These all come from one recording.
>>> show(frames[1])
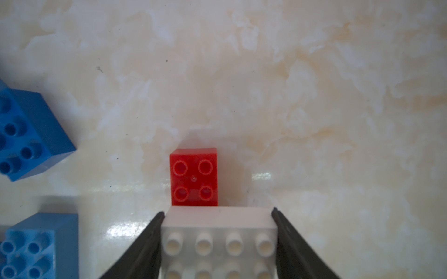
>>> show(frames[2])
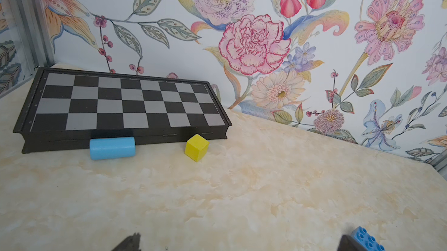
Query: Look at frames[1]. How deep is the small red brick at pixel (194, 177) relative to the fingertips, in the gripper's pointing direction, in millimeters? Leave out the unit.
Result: 18
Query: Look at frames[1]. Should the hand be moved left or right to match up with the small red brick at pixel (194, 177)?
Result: left
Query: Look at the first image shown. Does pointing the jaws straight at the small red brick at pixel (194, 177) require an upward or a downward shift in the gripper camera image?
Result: up
